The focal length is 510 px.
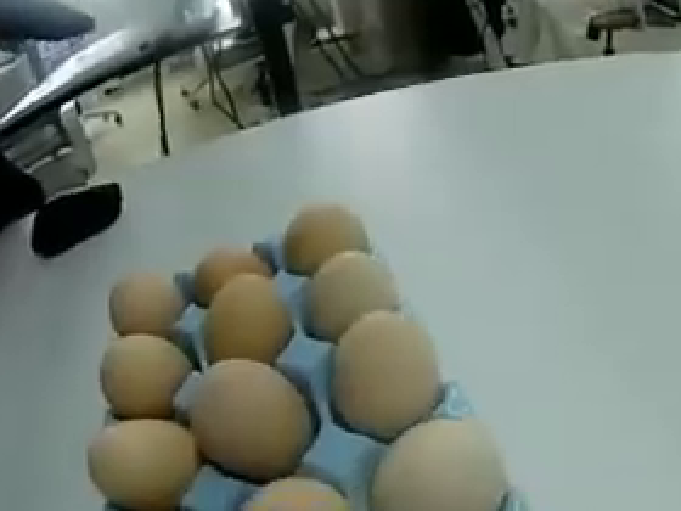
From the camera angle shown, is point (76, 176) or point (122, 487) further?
point (76, 176)

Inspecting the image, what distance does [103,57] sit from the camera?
0.484 m

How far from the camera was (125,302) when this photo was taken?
0.236 metres

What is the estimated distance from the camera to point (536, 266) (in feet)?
0.856

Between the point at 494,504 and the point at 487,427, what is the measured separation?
0.212ft

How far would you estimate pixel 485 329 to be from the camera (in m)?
0.235

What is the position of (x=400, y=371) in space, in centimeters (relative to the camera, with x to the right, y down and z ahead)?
(1.9, 3.8, 16.6)

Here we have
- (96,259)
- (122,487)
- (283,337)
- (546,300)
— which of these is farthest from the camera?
(96,259)

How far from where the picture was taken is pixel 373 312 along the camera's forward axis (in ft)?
0.594

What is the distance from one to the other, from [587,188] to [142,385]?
0.285 m

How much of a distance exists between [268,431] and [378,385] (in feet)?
0.131

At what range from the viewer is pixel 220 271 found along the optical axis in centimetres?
23.9

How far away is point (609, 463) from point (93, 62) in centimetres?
57.4

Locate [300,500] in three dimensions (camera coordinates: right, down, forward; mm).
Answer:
(-14, 68, 134)

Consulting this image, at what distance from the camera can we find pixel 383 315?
0.179m

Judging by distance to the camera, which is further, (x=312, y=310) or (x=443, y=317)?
(x=443, y=317)

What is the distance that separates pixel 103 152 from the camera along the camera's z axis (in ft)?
9.040

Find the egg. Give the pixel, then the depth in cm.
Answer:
(439,485), 13.4 cm
